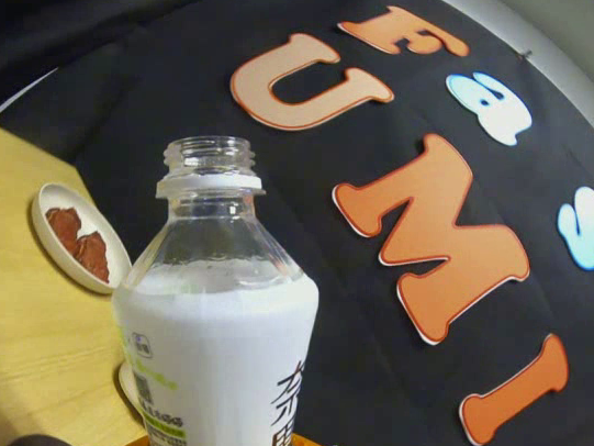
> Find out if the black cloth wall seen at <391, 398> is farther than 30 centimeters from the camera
yes
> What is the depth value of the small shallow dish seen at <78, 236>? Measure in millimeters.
approximately 508 millimeters
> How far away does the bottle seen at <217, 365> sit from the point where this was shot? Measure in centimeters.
approximately 7 centimeters
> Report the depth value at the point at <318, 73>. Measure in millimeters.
approximately 730 millimeters
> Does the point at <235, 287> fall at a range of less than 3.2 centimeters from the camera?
no
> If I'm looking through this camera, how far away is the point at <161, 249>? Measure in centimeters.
approximately 9 centimeters
